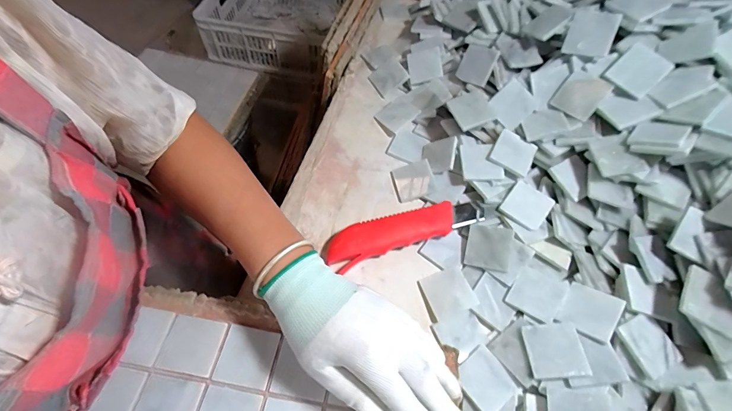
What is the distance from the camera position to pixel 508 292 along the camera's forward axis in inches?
14.83

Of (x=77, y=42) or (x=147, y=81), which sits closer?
(x=77, y=42)

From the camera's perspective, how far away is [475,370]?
0.343 meters

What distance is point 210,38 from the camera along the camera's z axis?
3.562ft

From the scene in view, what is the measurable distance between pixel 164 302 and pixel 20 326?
14.4cm

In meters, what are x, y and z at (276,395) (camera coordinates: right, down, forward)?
(-0.077, 0.163, 0.300)

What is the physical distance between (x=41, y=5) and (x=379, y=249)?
1.018 feet

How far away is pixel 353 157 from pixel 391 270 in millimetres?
161

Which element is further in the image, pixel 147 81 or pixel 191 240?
pixel 191 240

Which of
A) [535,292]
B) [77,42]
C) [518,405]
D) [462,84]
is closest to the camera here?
[77,42]

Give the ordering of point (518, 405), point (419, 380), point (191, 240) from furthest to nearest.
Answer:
point (191, 240)
point (518, 405)
point (419, 380)

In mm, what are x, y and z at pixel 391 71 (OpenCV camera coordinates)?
(38, -201, 528)

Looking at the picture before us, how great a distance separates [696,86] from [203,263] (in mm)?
597

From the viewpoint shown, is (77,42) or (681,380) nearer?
(77,42)

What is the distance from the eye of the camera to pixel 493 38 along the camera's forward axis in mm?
502

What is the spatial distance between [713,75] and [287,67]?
100.6 cm

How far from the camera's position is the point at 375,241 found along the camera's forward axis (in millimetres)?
376

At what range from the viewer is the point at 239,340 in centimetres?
32.3

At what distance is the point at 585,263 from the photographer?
384 millimetres

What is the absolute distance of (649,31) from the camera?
43.2 cm

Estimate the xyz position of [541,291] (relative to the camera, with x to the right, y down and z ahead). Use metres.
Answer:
(0.184, 0.090, 0.368)

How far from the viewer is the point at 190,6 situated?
2.201 m

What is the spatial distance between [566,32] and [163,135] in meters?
0.480
